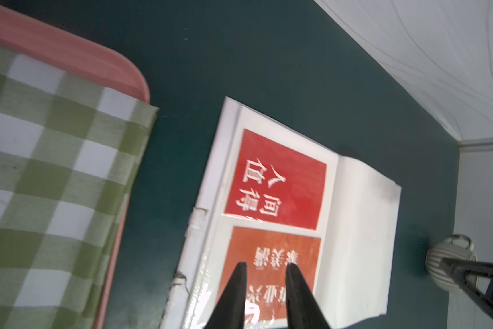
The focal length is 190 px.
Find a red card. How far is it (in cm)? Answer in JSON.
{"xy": [278, 181], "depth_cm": 24.3}
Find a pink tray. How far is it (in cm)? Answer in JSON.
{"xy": [84, 60], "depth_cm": 15.4}
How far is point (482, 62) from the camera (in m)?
0.335
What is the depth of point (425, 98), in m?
0.451
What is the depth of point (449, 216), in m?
0.562
